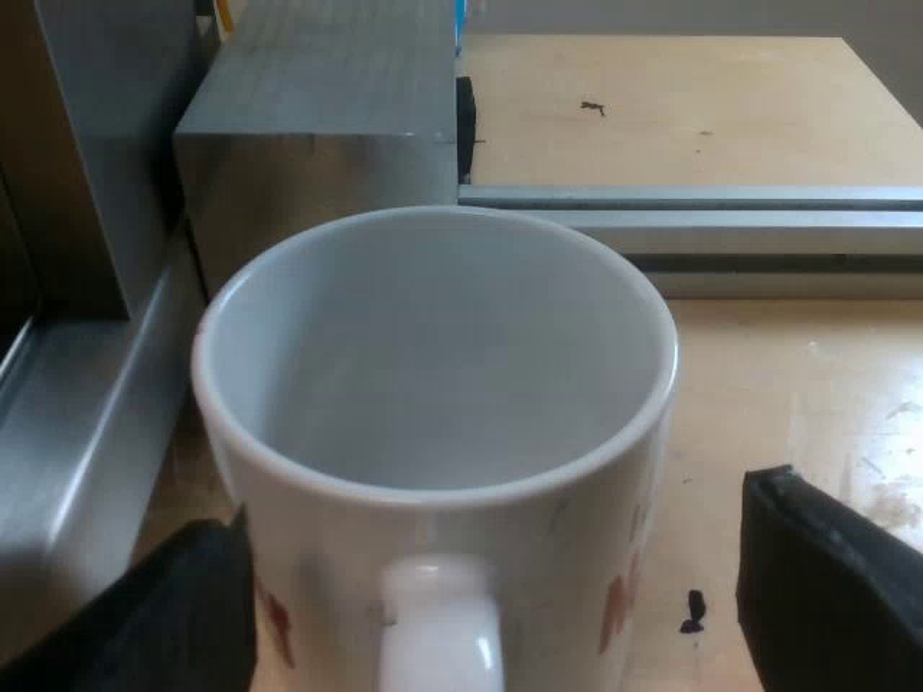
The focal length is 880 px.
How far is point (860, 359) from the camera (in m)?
0.294
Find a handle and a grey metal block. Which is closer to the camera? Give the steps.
Handle: at (431, 620), depth ≈ 12.0 cm
Grey metal block: at (319, 130), depth ≈ 23.7 cm
Comparison: 12.0 < 23.7
Closer: handle
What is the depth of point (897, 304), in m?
0.316
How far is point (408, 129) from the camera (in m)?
0.240
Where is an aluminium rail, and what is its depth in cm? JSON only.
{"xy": [692, 218], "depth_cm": 30.3}
